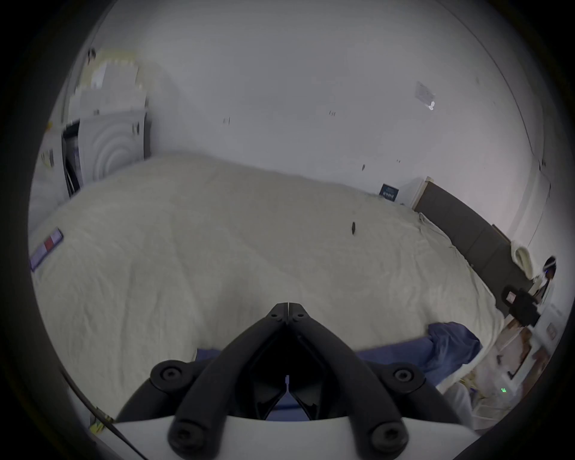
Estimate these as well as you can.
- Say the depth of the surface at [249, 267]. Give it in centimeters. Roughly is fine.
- Approximately 34 cm.
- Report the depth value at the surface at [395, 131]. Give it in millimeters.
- Approximately 924 mm.
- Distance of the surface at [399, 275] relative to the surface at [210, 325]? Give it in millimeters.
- Approximately 520 mm.
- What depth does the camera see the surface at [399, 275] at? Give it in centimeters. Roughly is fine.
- Approximately 45 cm.
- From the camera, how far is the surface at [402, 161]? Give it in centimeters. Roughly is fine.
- Approximately 105 cm.
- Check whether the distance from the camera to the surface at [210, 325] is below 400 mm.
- Yes.
